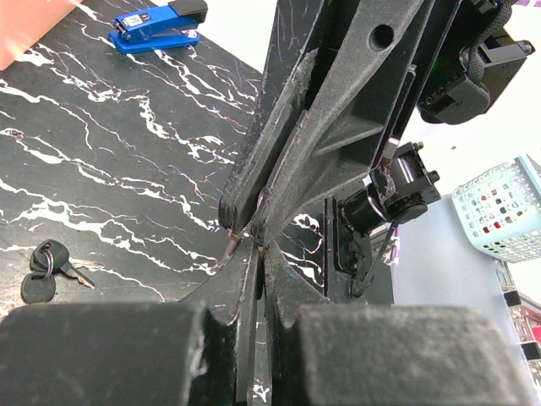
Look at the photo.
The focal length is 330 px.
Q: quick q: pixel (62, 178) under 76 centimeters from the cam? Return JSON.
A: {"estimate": true}
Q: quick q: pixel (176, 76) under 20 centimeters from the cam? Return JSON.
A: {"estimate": false}
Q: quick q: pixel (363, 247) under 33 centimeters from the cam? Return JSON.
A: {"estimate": false}
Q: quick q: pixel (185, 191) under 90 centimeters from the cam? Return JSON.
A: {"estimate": true}
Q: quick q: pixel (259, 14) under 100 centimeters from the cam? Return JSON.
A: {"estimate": true}
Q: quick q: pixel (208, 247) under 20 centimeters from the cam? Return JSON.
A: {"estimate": false}
